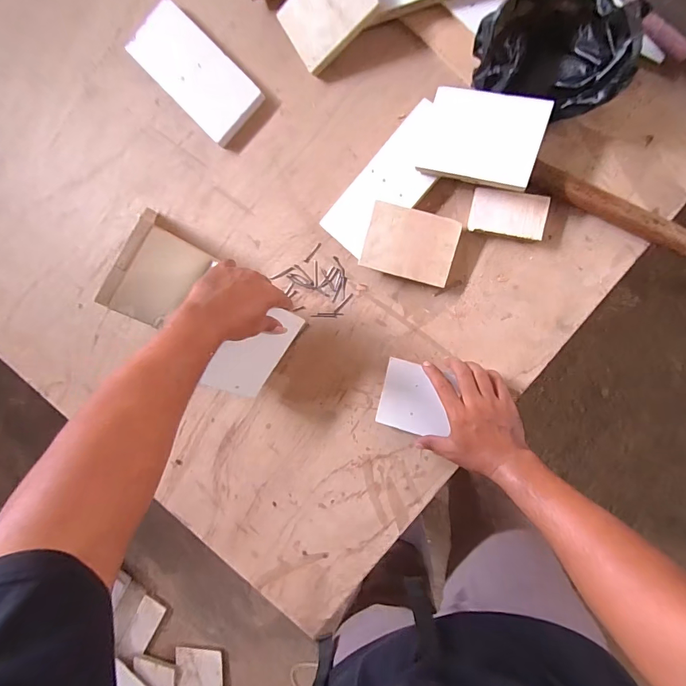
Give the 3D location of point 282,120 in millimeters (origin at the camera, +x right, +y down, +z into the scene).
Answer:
(-90, -335, 585)

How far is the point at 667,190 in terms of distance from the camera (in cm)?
49.5

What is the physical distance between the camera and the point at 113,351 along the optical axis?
25.92 inches

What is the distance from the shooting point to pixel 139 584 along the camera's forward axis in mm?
1435

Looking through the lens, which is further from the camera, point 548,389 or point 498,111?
point 548,389

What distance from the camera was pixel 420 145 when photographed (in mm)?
528

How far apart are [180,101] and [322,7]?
243mm

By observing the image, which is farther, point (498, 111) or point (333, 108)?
point (333, 108)

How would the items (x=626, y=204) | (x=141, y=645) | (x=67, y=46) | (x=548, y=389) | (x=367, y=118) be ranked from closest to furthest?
(x=626, y=204), (x=367, y=118), (x=67, y=46), (x=548, y=389), (x=141, y=645)

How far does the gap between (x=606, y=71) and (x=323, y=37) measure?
36.0 centimetres

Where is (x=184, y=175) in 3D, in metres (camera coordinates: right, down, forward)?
(-0.247, -0.262, 0.615)

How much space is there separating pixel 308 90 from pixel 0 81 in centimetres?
51.0

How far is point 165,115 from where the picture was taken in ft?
2.014

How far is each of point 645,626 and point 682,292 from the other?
3.615 feet

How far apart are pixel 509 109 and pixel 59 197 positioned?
70.5 cm

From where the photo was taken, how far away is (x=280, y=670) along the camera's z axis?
55.48 inches

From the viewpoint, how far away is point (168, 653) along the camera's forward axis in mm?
1412

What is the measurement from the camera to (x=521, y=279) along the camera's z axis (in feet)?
1.763

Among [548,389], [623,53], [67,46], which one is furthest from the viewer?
[548,389]

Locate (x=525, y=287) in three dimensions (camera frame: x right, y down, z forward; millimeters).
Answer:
(254, -78, 537)

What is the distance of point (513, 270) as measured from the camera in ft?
1.770

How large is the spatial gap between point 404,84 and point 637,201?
1.165 feet

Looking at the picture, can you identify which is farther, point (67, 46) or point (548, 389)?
point (548, 389)
